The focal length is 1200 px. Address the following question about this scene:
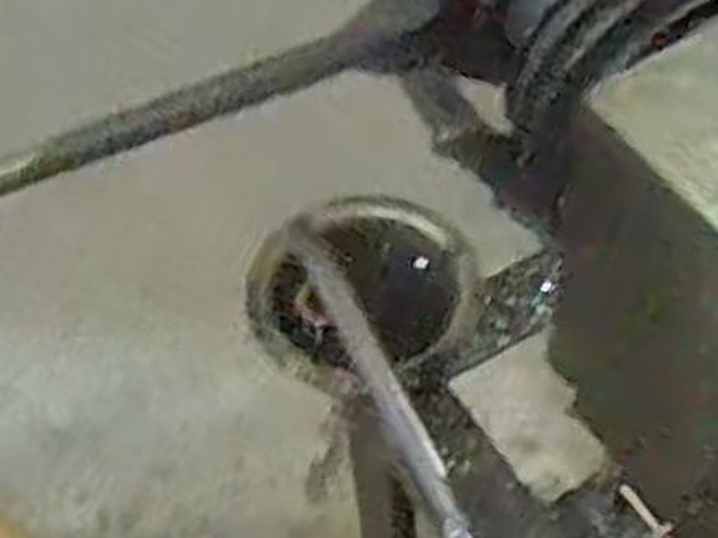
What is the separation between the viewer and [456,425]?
705 millimetres

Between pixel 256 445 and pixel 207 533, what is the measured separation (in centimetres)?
13.1

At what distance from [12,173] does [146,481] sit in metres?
1.038

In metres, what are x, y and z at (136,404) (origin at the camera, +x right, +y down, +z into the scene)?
(-0.297, 0.182, 1.625)

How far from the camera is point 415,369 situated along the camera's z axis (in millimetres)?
680

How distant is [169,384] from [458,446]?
973 millimetres

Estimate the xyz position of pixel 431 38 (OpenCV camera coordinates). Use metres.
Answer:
(0.035, -0.109, 0.573)

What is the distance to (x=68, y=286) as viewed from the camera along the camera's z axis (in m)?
1.658

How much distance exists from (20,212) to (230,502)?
17.94 inches

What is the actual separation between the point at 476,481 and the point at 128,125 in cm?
29.9

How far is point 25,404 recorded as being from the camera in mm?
1671

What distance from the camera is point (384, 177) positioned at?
169.6 cm

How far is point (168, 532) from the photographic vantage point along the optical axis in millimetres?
1486

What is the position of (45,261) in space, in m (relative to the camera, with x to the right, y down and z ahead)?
(-0.414, -0.008, 1.622)

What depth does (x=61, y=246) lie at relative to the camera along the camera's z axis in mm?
1628

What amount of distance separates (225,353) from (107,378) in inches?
6.94

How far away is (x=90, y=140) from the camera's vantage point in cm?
54.2

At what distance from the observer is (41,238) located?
1601 millimetres
